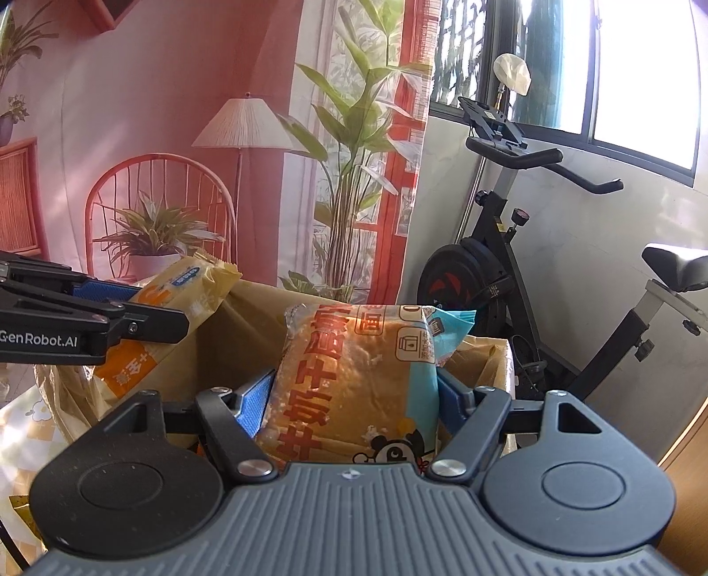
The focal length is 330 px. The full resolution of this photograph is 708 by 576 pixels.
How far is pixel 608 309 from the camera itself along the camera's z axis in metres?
0.80

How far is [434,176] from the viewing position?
4.082 ft

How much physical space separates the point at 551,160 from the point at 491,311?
0.53 meters

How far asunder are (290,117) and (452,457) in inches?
30.74

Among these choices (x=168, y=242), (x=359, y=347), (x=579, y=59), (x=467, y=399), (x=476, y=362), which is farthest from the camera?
(x=579, y=59)

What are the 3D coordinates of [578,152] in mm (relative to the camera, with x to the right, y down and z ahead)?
(760, -468, 841)

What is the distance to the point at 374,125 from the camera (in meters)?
0.77

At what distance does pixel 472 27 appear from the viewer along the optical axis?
110.2cm

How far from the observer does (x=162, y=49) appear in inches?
19.20

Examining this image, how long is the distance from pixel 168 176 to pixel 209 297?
2.092 ft

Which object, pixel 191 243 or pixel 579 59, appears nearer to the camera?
pixel 191 243

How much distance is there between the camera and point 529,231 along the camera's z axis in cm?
109.7

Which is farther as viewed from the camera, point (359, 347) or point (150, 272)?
point (150, 272)

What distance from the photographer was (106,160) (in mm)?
555

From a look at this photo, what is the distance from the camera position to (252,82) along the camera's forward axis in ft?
2.00

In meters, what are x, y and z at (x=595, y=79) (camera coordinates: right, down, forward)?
(0.917, -0.797, 0.783)

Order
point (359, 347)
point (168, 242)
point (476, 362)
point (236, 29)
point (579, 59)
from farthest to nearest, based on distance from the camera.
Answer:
point (579, 59)
point (168, 242)
point (236, 29)
point (476, 362)
point (359, 347)

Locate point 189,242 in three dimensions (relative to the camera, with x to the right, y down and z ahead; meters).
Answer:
(-0.392, -0.122, 0.728)

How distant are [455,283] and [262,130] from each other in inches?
31.27

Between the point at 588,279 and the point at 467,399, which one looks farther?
the point at 588,279

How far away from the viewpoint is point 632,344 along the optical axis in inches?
20.80

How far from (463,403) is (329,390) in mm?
47

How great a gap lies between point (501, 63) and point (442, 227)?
2.620ft
